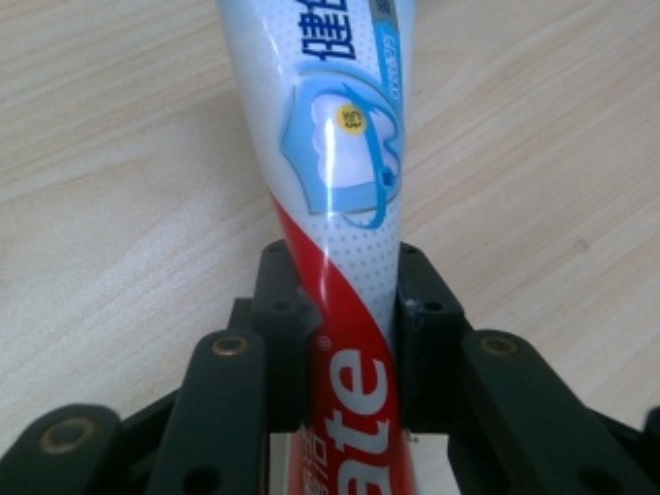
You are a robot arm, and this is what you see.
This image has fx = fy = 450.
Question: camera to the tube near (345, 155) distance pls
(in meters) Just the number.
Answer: 0.084

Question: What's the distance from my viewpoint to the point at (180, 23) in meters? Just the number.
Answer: 0.155

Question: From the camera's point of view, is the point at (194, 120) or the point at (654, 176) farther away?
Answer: point at (654, 176)

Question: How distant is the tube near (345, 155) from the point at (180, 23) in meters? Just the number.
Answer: 0.110

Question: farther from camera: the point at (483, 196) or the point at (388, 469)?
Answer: point at (483, 196)

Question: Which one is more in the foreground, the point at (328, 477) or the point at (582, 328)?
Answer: point at (328, 477)

